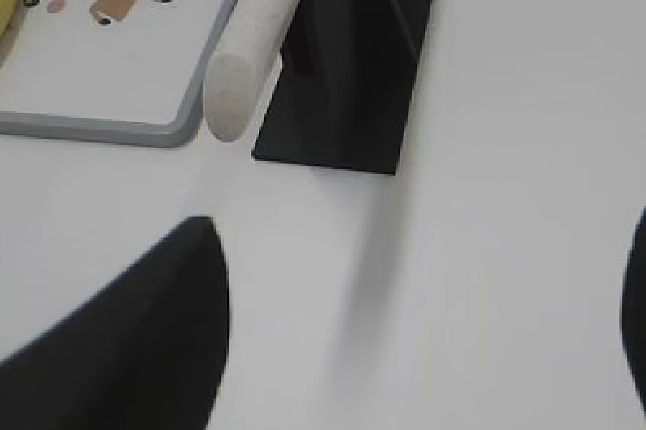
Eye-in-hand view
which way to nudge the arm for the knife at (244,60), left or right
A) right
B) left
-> B
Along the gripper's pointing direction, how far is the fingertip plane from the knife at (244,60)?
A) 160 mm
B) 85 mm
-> A
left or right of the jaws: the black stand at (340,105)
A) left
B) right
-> A
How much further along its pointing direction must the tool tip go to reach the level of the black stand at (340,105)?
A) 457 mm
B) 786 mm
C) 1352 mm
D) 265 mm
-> D
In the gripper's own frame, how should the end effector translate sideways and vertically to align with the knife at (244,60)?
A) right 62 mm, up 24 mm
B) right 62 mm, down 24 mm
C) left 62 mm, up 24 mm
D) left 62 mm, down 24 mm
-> D
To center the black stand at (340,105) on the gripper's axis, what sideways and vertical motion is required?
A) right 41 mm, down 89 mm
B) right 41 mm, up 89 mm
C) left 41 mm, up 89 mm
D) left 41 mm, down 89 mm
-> D
